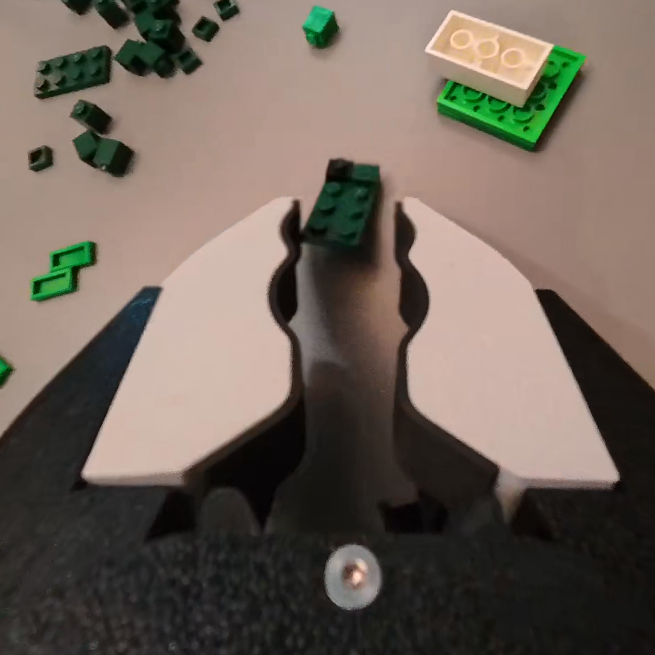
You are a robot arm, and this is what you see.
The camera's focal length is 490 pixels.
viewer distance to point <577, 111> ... 0.134 metres
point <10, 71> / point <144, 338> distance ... 0.185 metres
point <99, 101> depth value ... 0.180 metres
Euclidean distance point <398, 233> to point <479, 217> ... 0.035 metres
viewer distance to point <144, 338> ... 0.086 metres
